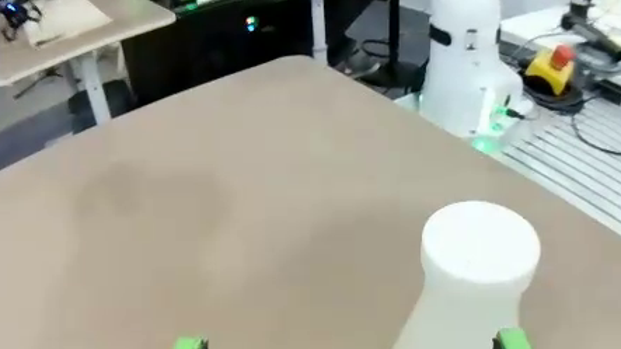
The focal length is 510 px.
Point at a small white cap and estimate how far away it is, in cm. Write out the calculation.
Pixel: (477, 241)
Edges: (423, 232), (538, 255)
Size in pixels = √((538 − 423)² + (255 − 232)²) = 117 px
True size ≈ 5.1 cm
Distance from the camera = focal length × true size / size in pixels = 510 × 5.1 / 117 = 22.2 cm
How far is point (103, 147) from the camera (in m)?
0.624
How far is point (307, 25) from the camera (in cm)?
254.6
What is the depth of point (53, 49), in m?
1.352
